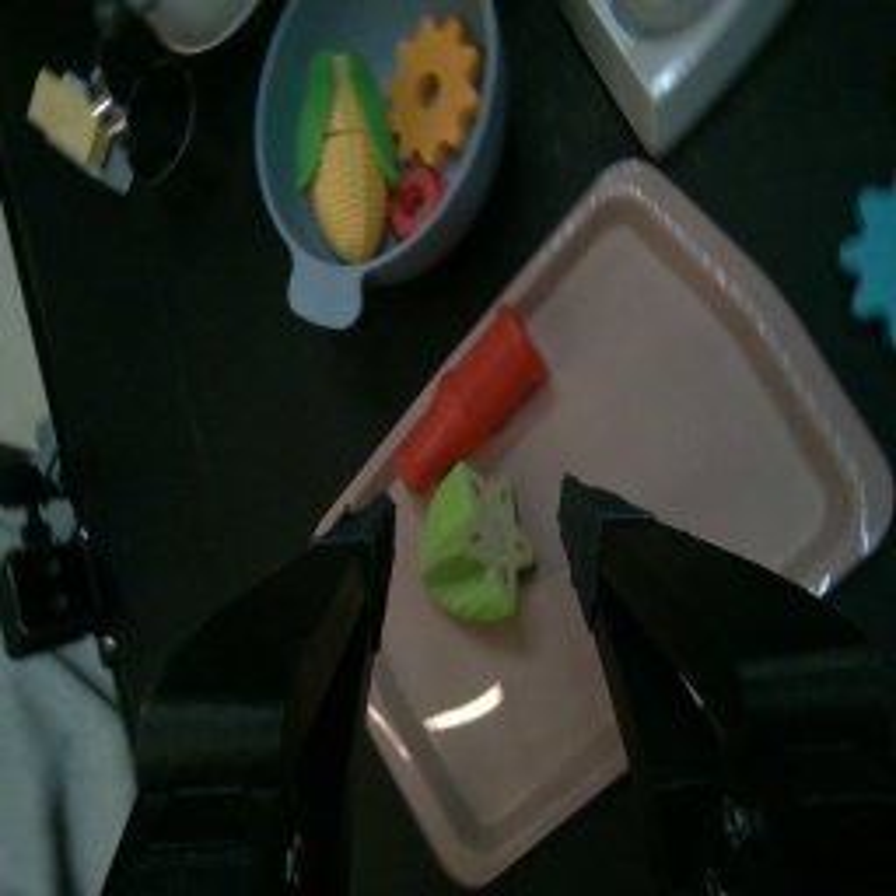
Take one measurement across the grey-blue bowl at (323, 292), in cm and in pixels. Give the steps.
Actual size ≈ 10.7 cm
Edges: (257, 164), (495, 164)
Apparent size = 495 - 257 = 238 px
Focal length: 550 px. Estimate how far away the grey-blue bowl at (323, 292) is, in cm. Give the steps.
Distance = focal length · actual size / apparent size = 550 · 10.7 / 238 = 24.7 cm
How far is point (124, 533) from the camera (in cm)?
32.3
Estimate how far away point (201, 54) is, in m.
0.308
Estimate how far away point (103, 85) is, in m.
0.303
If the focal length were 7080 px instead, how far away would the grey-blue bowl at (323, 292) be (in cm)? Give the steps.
Distance = focal length · actual size / apparent size = 7080 · 10.7 / 238 = 318.3 cm
